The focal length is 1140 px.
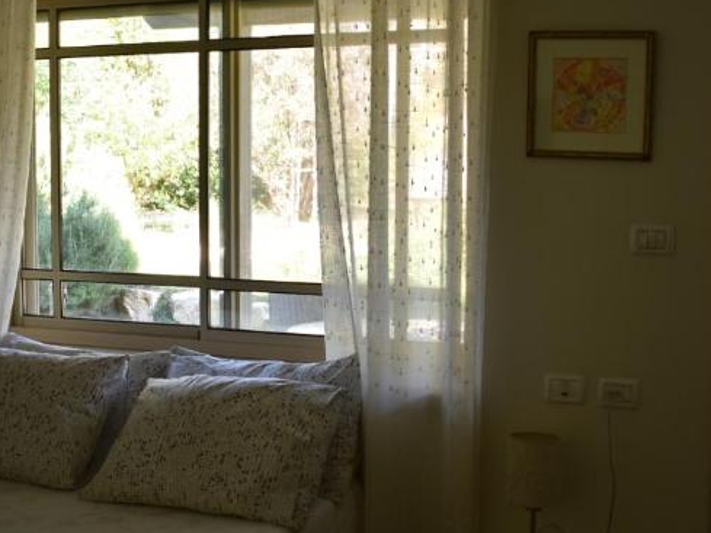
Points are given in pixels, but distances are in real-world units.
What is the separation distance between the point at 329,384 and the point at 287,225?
2.21ft

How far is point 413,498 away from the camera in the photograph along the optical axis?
3.37m

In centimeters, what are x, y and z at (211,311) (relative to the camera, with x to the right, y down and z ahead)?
(-50, 16, 394)

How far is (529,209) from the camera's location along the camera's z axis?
130 inches

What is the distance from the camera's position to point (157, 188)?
4025 millimetres

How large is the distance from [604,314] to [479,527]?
74cm

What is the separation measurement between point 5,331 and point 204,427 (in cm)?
123

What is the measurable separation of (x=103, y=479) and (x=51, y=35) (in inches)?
70.2

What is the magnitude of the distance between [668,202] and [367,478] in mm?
1175

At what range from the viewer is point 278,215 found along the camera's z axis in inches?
150

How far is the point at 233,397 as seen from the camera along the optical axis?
3.21m

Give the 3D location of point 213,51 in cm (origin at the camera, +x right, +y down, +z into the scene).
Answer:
(-48, -73, 387)

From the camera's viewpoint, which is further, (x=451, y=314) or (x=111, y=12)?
(x=111, y=12)

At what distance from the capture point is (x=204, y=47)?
388 centimetres

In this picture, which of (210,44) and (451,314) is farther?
(210,44)

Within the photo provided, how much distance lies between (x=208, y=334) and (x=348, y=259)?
77 centimetres

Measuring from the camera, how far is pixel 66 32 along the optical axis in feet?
13.6

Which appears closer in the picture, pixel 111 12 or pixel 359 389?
pixel 359 389

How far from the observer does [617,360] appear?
10.7ft

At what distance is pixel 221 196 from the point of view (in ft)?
12.8

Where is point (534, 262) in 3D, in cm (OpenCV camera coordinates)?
(52, -1, 332)
